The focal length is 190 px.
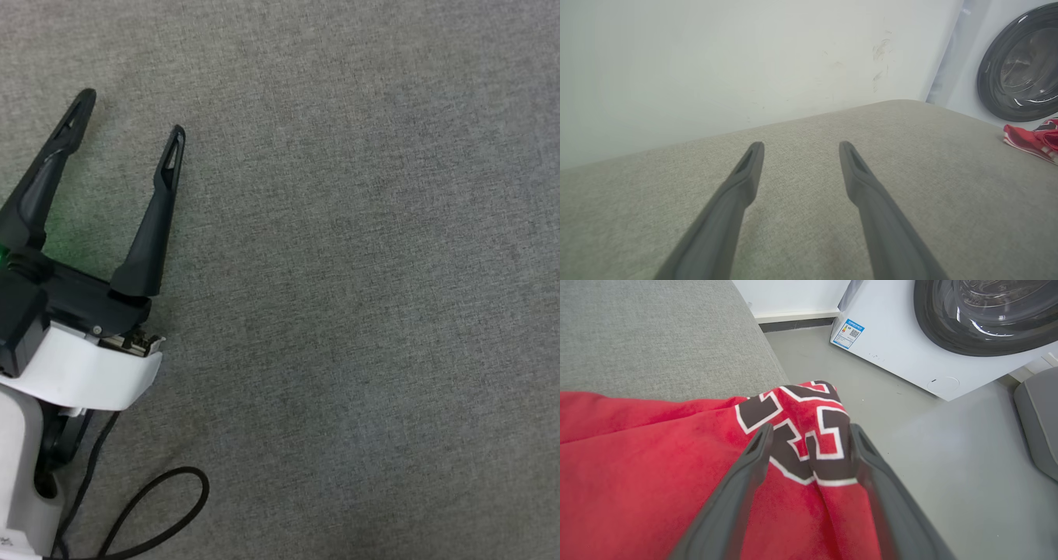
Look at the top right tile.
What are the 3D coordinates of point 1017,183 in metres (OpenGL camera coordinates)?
(0.255, -0.063, -0.216)

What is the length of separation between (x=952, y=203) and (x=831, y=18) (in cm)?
47.6

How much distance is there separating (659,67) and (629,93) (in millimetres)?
64

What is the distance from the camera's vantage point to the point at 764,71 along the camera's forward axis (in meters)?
0.436

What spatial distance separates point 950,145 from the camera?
0.947 ft

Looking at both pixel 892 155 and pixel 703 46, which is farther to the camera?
pixel 703 46

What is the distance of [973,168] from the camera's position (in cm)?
23.6

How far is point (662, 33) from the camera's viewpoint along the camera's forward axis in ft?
1.002

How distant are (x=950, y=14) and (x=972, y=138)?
28.69 inches

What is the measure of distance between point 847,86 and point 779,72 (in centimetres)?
25.3

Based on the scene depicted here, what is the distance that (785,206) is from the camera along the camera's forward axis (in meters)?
0.160

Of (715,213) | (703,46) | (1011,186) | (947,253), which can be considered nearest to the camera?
(715,213)

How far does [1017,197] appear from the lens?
0.633 ft

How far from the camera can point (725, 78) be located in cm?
39.3

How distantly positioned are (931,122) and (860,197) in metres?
0.383

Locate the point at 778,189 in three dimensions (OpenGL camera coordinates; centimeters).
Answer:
(-2.7, -5.3, -17.7)

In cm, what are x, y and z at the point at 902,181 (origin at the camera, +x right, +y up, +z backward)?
(10.1, -5.3, -20.1)

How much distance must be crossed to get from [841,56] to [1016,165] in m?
0.446

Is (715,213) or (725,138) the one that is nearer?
(715,213)

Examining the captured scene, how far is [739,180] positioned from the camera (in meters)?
0.077

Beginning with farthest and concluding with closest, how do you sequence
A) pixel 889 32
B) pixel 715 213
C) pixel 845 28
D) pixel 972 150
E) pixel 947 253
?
pixel 889 32 > pixel 845 28 > pixel 972 150 > pixel 947 253 > pixel 715 213

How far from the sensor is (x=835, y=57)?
0.539m

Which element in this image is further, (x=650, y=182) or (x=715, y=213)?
(x=650, y=182)
